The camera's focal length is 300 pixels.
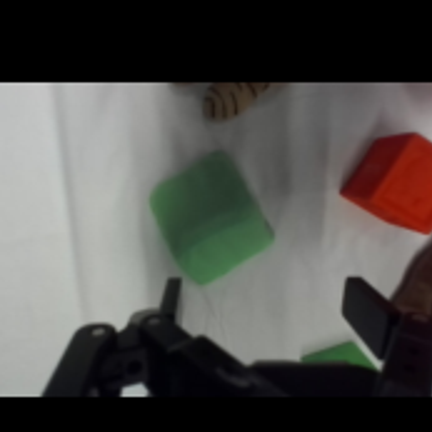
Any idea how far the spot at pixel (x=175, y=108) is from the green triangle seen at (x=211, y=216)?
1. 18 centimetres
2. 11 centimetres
2.
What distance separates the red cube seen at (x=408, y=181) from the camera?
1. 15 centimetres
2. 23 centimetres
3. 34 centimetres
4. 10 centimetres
2.
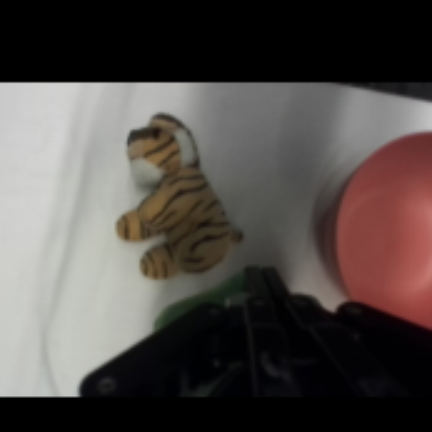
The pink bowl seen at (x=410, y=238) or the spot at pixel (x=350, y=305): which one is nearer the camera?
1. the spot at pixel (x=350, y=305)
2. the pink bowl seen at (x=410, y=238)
1.
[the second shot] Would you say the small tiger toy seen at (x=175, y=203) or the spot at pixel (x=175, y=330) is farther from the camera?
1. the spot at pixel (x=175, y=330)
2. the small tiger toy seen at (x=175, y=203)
2.
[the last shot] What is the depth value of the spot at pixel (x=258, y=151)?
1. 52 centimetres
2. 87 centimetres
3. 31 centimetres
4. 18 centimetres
3.
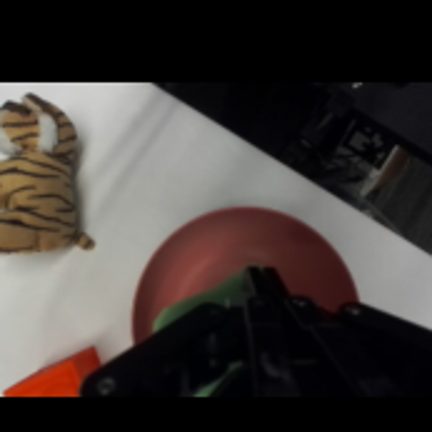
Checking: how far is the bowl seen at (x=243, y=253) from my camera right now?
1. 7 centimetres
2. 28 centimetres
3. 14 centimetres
2.
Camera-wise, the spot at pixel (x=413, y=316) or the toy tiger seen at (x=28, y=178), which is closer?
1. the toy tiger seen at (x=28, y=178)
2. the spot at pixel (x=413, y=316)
1.
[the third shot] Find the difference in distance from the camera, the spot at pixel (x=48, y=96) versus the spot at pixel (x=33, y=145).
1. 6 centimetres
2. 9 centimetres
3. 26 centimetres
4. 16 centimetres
1.
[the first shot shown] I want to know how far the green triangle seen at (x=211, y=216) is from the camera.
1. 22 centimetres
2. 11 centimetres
1.
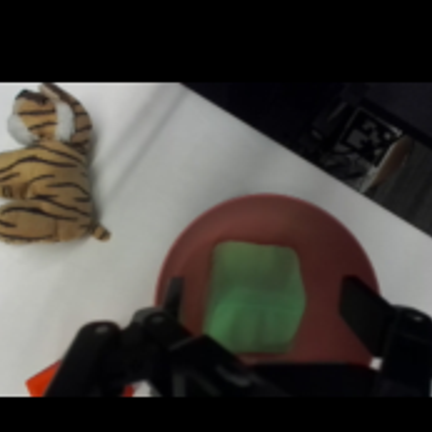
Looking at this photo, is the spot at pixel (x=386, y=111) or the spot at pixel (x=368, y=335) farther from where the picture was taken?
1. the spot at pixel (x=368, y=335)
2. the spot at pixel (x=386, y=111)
2.
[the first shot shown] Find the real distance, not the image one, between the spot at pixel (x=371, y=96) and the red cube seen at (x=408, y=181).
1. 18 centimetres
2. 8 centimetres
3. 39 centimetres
2.
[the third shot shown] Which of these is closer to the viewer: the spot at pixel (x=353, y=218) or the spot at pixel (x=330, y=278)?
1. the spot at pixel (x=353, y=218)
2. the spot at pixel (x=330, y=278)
2.
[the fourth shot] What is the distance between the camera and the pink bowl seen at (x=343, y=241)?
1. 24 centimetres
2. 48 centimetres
1.
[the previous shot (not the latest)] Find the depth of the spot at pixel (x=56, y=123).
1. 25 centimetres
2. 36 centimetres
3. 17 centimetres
1.
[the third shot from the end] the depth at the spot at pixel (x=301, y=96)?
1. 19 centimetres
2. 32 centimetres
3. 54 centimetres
2.
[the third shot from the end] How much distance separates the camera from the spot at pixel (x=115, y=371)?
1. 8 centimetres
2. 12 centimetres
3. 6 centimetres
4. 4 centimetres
1.
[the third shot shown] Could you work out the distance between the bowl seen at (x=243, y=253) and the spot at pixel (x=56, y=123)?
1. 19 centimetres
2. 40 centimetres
1.
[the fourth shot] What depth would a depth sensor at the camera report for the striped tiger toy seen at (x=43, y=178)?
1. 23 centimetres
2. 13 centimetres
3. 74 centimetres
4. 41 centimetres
1.
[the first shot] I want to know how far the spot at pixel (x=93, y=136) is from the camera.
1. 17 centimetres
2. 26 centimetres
2.
